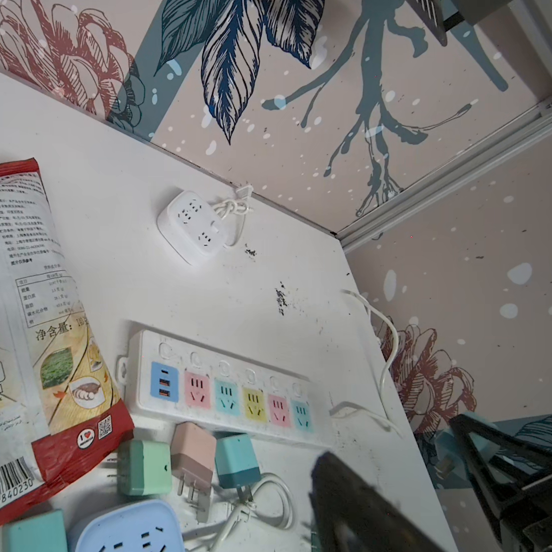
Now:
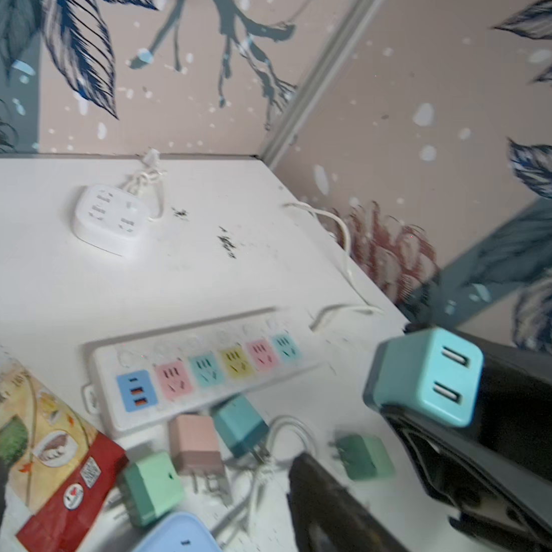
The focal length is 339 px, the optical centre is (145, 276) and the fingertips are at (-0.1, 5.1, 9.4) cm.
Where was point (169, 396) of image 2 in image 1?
[188, 402]
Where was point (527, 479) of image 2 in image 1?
out of view
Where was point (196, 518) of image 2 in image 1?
[174, 514]
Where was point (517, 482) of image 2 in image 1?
out of view
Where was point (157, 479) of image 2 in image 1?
[154, 464]
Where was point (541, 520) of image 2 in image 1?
out of view
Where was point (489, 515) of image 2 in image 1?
out of view
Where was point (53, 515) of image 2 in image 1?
[65, 444]
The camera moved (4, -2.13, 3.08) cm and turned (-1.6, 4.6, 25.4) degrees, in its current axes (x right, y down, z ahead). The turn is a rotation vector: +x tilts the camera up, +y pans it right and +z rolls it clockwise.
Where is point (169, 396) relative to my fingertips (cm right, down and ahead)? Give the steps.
Same point in image 1: (188, 402)
Lens distortion: small, but non-square pixels can throw off triangulation
Depth by eye ≈ 32.7 cm
Right of the camera ≈ 2.3 cm
Down from the camera ≈ 10.9 cm
From the fingertips = (right, down, depth) − fingertips = (2.3, 10.9, 32.7) − (-0.1, 5.1, 9.4) = (2.4, 5.8, 23.3) cm
If I closed now, would that point be between the fingertips? no
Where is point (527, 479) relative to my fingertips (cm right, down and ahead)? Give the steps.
Same point in image 1: out of view, so can't triangulate
Depth by eye ≈ 14.9 cm
Right of the camera ≈ 16.8 cm
Down from the camera ≈ 8.4 cm
From the fingertips = (right, down, depth) − fingertips = (16.8, 8.4, 14.9) − (-0.1, 5.1, 9.4) = (16.9, 3.3, 5.5) cm
If I closed now, would that point be between the fingertips? no
